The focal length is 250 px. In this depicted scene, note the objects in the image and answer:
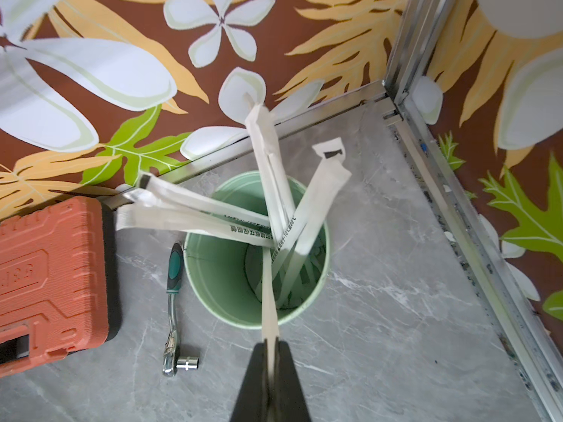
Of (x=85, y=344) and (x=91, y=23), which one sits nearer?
(x=91, y=23)

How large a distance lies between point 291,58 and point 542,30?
8.42 inches

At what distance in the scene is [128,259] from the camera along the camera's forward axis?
0.36 meters

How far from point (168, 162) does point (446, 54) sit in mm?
393

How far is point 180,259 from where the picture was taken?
331 millimetres

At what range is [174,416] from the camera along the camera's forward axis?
0.30 meters

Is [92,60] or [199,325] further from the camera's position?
[199,325]

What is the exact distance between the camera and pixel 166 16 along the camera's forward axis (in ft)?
0.71

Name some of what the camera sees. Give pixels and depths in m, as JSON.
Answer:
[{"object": "wrapped straw", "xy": [300, 212], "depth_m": 0.176}, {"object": "green cup", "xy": [216, 262], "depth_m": 0.226}]

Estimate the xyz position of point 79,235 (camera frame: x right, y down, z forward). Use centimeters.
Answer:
(-26.7, 3.1, 31.7)

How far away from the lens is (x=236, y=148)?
1.273 feet

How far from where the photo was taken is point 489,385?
268 mm

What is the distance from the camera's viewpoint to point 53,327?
0.29 m

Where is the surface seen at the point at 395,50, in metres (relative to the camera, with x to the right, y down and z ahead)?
(0.148, -0.196, 0.346)

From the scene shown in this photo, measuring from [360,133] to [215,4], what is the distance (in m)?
0.23

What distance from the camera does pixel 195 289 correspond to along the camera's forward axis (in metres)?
0.18

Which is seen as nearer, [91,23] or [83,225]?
[91,23]

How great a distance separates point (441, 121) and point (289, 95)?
21.2 cm
